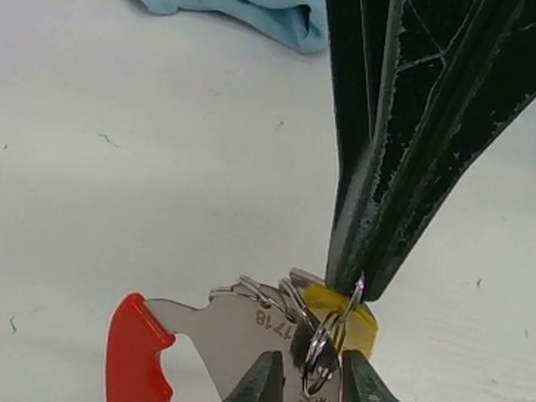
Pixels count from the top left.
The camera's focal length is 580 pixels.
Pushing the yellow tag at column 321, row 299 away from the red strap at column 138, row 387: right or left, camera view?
right
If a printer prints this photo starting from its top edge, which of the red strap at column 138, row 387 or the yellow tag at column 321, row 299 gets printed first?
the yellow tag
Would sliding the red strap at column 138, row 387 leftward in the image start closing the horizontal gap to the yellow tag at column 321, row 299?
no
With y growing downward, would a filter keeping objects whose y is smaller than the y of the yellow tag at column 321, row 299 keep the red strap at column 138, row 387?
no
